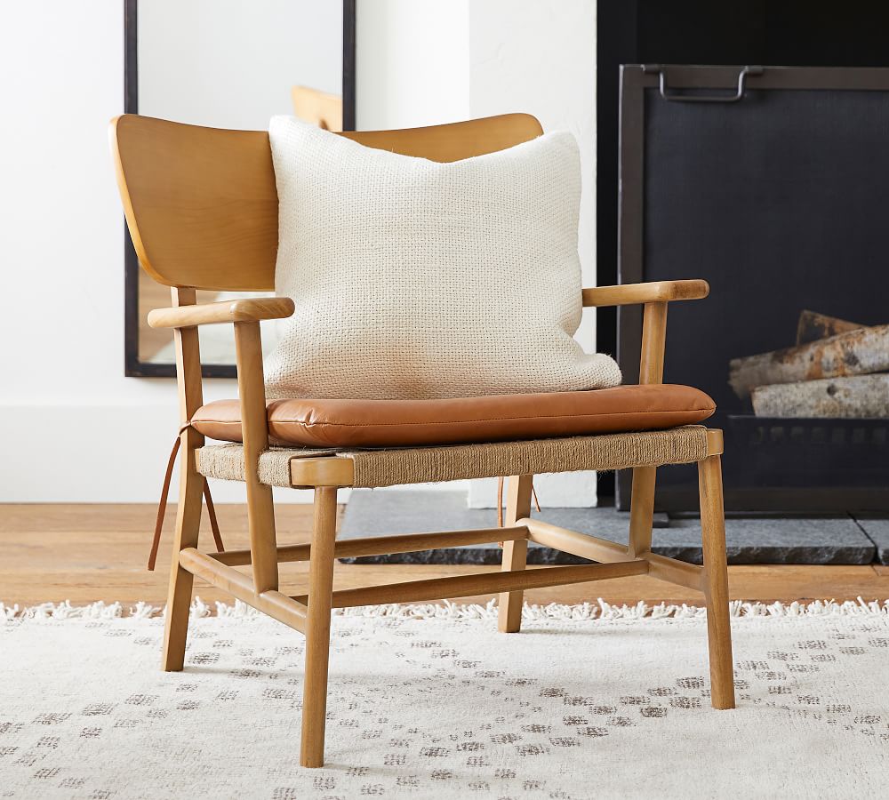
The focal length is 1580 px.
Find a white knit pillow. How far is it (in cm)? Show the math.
Pixel: (428, 271)
Edges: (278, 247), (580, 295)
Size in pixels = √((580 − 278)² + (295 − 247)²) = 306 px
True size ≈ 41.3 cm
Distance from the camera = focal length × true size / size in pixels = 1580 × 41.3 / 306 = 213.2 cm
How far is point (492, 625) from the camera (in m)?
2.40
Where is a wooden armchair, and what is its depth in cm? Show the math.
Pixel: (235, 252)
Edges: (119, 186), (728, 644)
Size in pixels = √((728 − 119)² + (644 − 186)²) = 762 px
True size ≈ 100.9 cm
Distance from the camera = focal length × true size / size in pixels = 1580 × 100.9 / 762 = 209.2 cm
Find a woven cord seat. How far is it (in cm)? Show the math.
Pixel: (471, 457)
Edges: (197, 468), (706, 446)
Size in pixels = √((706 − 197)² + (468 − 446)²) = 509 px
True size ≈ 61.2 cm
Distance from the camera = focal length × true size / size in pixels = 1580 × 61.2 / 509 = 190.0 cm
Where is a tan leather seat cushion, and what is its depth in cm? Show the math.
Pixel: (466, 416)
Edges: (196, 427), (715, 409)
Size in pixels = √((715 − 196)² + (427 − 409)²) = 519 px
True size ≈ 62.5 cm
Distance from the camera = focal length × true size / size in pixels = 1580 × 62.5 / 519 = 190.3 cm
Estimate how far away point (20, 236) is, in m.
3.56
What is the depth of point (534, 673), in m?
2.17
